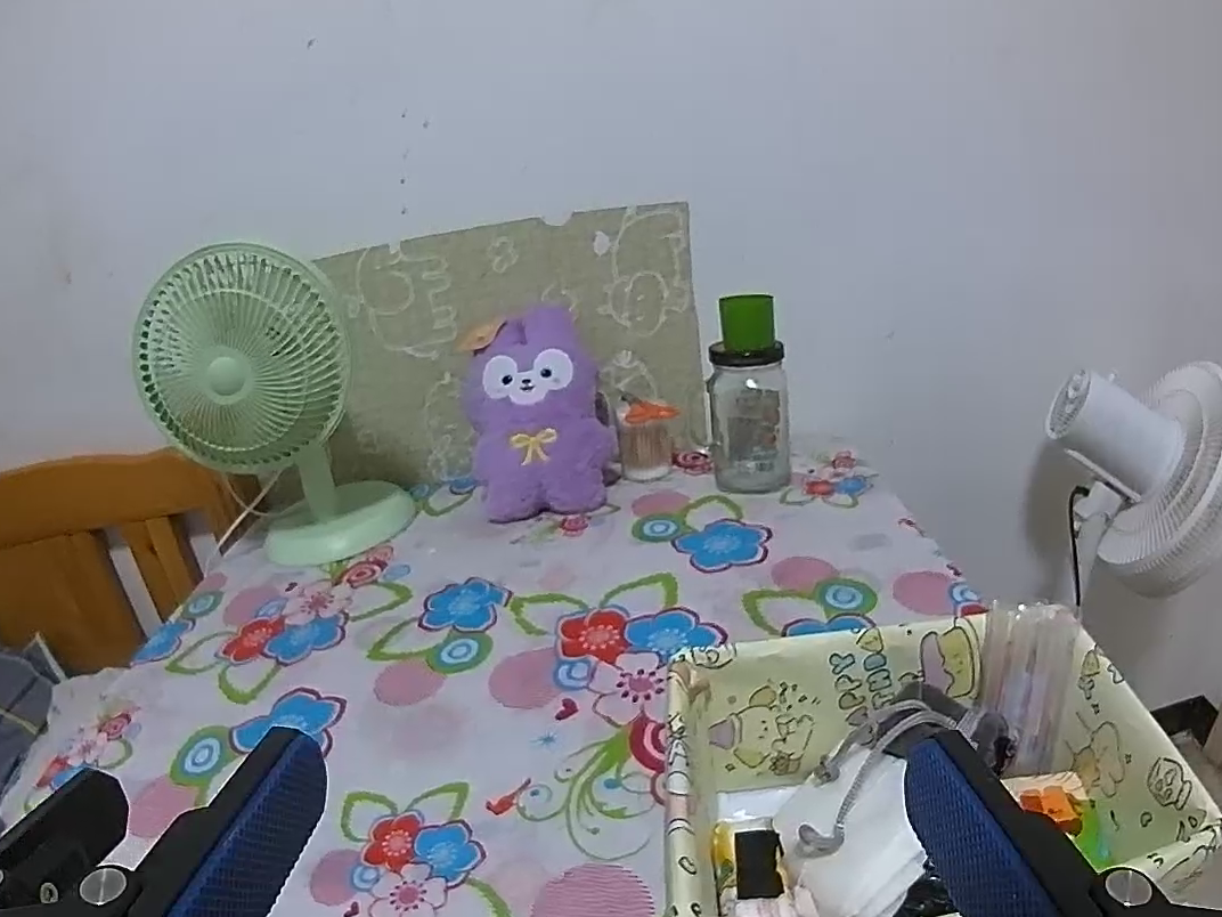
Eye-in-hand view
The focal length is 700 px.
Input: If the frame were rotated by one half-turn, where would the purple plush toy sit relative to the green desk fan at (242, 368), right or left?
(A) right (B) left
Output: B
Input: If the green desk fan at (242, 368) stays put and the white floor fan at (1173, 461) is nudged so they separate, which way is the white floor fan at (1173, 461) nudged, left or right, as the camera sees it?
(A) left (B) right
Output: B
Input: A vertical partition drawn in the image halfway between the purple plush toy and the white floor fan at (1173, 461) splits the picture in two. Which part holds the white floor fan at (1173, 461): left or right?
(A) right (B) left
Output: A
